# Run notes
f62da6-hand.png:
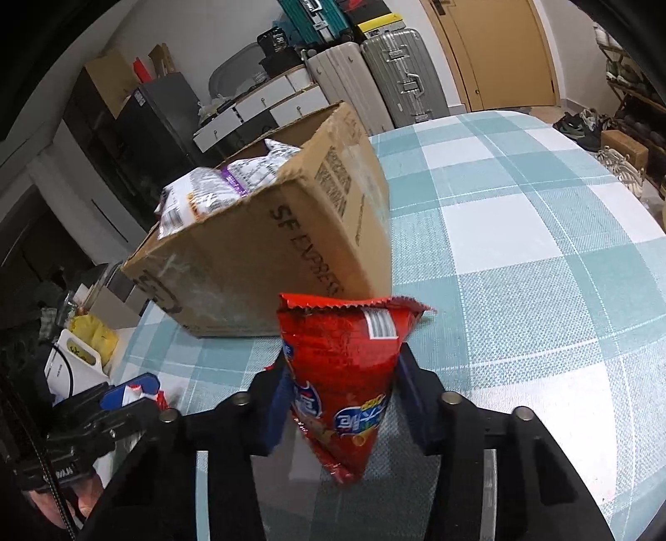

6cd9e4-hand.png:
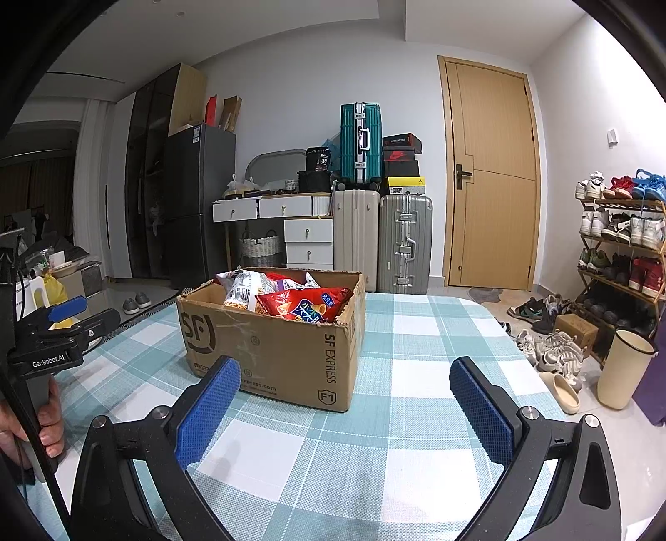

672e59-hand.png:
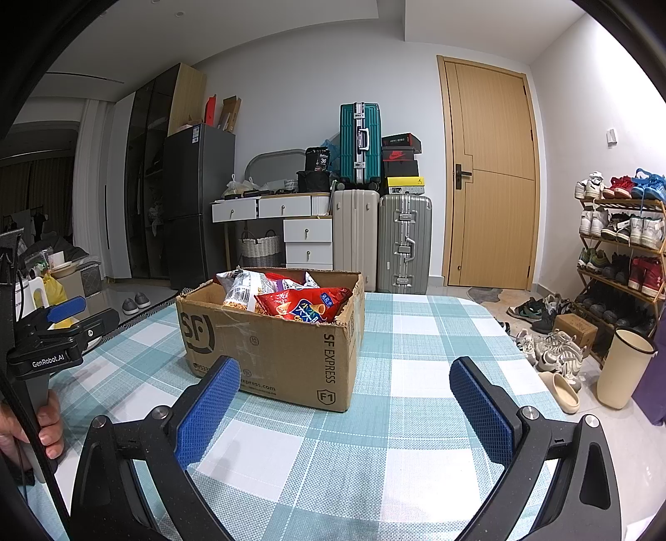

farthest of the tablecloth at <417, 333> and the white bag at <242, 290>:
tablecloth
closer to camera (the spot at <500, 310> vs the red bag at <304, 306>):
red bag at <304, 306>
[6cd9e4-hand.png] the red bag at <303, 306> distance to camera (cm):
26
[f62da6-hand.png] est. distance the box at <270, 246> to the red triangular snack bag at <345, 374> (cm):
6
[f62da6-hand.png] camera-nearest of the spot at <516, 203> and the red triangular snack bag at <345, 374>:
red triangular snack bag at <345, 374>
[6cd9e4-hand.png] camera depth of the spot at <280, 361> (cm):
23
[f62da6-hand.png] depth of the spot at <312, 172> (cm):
9
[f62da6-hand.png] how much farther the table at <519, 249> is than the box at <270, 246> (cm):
4
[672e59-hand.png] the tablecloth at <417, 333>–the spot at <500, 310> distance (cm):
169
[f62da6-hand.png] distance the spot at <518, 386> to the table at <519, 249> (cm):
9
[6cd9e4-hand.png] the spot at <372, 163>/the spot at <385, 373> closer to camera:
spot at <385, 373>
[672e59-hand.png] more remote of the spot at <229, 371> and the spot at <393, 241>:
spot at <393, 241>
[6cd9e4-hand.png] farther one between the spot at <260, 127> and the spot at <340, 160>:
spot at <260, 127>
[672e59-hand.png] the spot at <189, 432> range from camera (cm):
6
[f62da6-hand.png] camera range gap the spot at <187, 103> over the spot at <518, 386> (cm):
141
